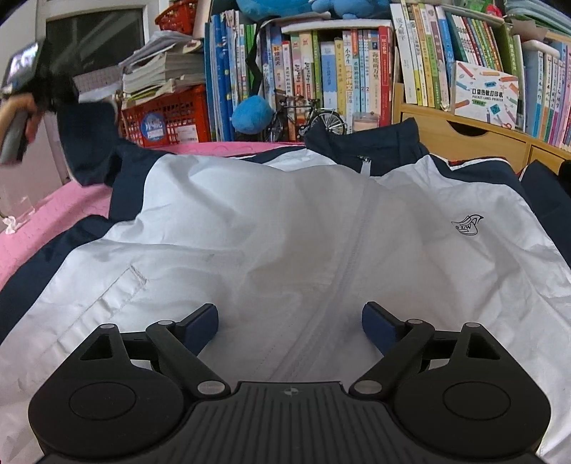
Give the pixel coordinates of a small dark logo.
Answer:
(466, 225)

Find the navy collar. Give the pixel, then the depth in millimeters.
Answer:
[360,142], 366 millimeters

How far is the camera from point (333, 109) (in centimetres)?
43.5

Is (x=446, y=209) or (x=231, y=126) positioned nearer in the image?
(x=446, y=209)

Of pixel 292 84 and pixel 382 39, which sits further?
pixel 292 84

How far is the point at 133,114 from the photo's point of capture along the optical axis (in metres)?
0.528

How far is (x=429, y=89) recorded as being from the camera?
358 millimetres

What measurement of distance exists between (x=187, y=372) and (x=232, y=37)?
525mm

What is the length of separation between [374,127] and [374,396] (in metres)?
0.396

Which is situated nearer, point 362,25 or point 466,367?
point 466,367

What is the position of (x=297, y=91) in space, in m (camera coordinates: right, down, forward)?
(0.012, -0.288, 0.431)

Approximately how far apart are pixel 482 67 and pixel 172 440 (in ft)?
1.594

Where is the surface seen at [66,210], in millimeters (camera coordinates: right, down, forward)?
(-375, -66, 329)

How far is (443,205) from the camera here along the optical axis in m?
0.231

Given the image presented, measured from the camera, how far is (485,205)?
20.1cm

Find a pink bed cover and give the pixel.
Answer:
(43, 228)

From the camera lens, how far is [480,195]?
216 mm

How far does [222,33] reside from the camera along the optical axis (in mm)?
367

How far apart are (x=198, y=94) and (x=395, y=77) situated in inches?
14.32

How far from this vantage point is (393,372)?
61 mm
